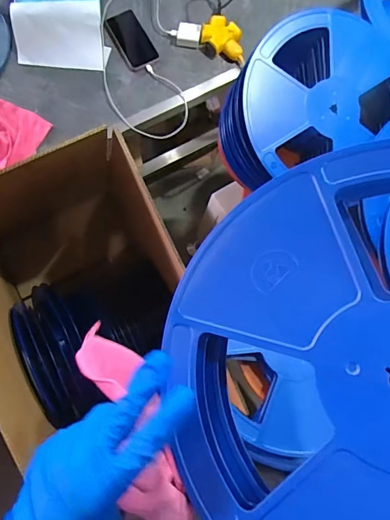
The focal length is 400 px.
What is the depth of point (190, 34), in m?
0.922
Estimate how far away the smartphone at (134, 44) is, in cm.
95.1
